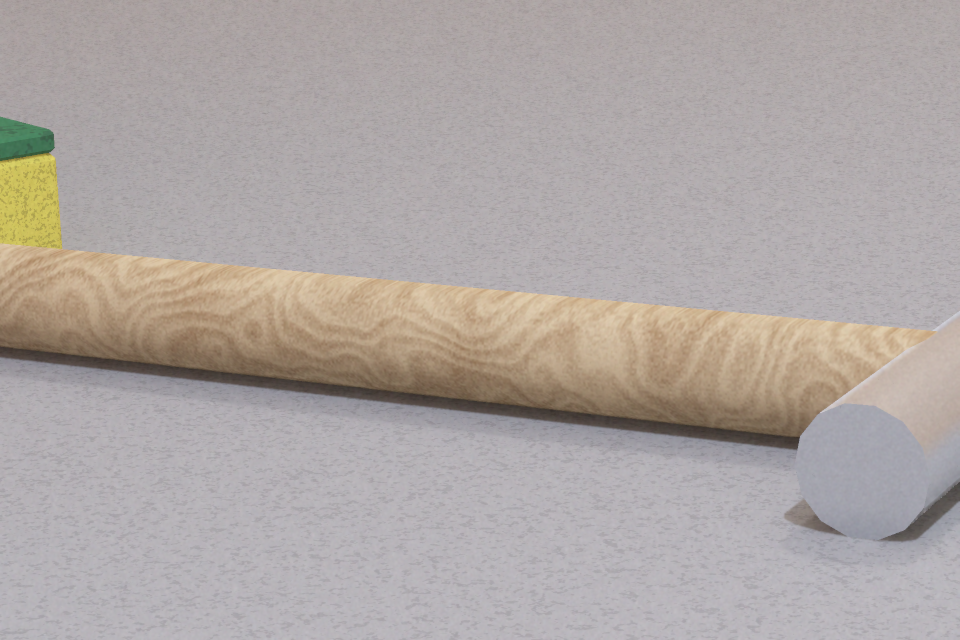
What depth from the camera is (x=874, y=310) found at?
0.71 meters

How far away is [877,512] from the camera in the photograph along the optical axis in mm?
546

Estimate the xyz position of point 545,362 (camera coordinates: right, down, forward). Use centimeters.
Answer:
(1.4, 0.9, 62.2)

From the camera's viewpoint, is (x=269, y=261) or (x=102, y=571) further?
(x=269, y=261)

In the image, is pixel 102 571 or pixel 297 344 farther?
pixel 297 344

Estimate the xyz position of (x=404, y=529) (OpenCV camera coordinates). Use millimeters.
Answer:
(-15, 41, 564)

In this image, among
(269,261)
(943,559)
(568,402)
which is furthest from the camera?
(269,261)

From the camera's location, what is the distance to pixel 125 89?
105.2cm

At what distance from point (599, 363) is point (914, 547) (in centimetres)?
9.8

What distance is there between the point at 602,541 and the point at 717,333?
0.07m

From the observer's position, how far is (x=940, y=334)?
1.930 ft

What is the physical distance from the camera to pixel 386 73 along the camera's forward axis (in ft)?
3.49

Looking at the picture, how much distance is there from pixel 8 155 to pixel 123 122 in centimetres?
20.8

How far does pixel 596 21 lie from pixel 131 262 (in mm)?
512

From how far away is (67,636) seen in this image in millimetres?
514

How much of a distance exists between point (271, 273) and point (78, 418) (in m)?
0.06

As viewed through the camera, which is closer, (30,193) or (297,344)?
(297,344)

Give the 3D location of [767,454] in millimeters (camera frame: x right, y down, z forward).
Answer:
(60, 28, 602)

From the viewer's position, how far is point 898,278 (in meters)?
0.74

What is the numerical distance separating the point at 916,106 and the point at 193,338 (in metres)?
0.37

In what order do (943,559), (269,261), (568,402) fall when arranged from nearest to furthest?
(943,559), (568,402), (269,261)

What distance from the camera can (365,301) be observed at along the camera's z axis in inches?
25.41

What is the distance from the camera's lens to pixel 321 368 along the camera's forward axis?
2.138 ft
